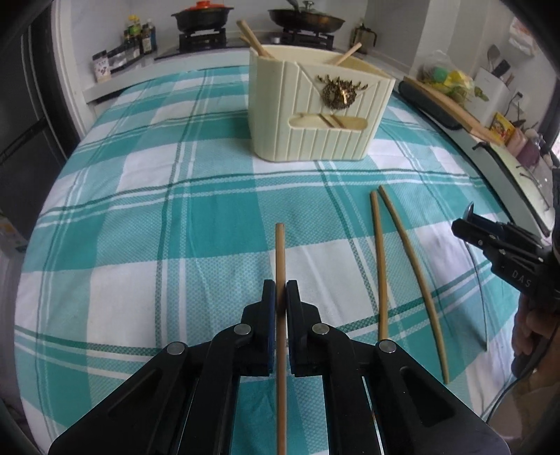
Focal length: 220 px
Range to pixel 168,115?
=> 31.1 cm
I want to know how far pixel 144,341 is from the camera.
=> 12.7 cm
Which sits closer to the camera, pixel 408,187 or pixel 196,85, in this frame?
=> Pixel 408,187
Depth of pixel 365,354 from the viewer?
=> 6.6 cm
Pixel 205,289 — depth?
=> 15.9 cm
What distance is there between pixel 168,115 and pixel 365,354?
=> 42.0 cm
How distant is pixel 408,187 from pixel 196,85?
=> 49.0 cm
